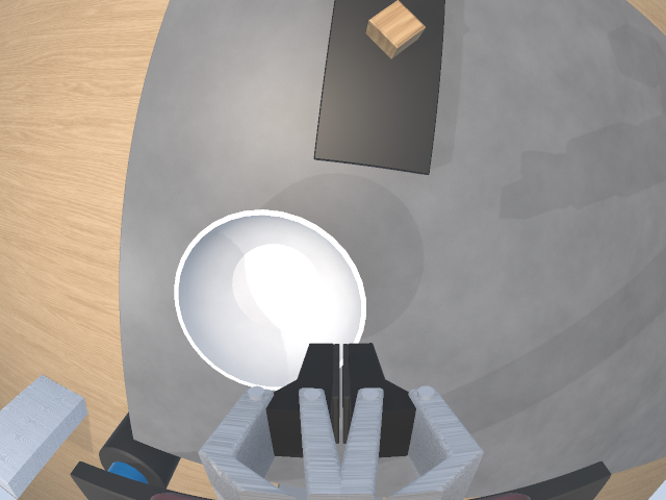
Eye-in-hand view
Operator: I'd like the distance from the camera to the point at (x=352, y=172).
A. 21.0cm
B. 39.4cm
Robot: A
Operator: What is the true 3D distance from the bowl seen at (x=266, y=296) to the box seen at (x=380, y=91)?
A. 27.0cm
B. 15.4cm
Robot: B
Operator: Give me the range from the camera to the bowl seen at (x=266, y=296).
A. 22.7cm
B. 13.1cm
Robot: A
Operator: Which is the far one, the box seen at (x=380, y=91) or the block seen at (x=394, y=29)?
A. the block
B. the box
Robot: B
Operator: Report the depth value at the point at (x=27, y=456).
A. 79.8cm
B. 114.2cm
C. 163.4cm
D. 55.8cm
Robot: A
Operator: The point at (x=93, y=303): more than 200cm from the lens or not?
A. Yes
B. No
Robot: B
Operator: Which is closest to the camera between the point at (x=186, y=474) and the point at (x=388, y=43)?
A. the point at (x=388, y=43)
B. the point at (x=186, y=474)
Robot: A
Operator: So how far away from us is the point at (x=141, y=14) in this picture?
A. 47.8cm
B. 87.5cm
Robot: B
